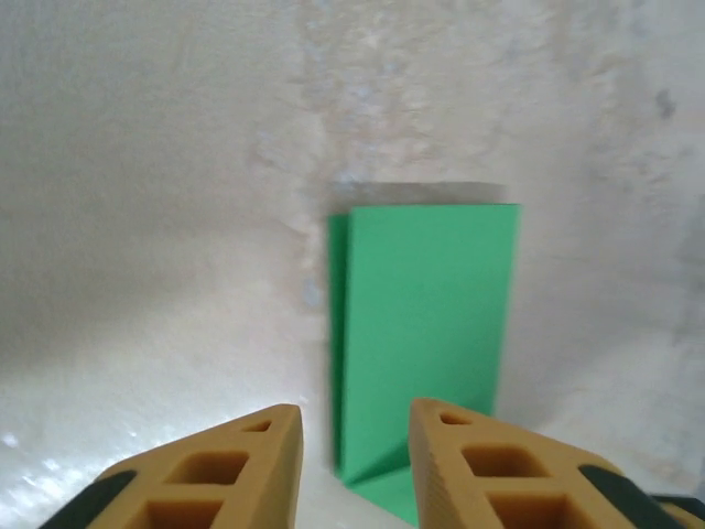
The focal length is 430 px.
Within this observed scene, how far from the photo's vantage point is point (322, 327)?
15.0 cm

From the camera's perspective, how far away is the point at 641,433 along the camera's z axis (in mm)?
386

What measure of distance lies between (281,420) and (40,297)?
2.61 inches

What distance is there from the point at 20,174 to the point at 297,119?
7.3 centimetres

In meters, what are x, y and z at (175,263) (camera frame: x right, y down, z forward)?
(-0.047, 0.001, 0.117)

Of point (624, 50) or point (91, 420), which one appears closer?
point (91, 420)

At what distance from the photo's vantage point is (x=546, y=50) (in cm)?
20.5

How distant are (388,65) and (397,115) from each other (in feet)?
0.06

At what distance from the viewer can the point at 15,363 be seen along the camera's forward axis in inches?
3.89

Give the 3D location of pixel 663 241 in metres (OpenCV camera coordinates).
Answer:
(0.255, -0.016, 0.343)

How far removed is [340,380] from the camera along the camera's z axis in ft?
0.52

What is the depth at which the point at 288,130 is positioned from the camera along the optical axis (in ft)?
0.43

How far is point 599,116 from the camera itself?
0.25 meters

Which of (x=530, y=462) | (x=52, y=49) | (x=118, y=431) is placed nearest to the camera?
(x=530, y=462)

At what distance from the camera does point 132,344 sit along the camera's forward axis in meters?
0.11

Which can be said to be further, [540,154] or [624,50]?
[624,50]

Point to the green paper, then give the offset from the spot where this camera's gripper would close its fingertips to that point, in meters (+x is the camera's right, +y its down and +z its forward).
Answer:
(430, 331), offset (0.034, -0.005, 0.088)

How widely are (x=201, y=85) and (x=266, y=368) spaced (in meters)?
0.09
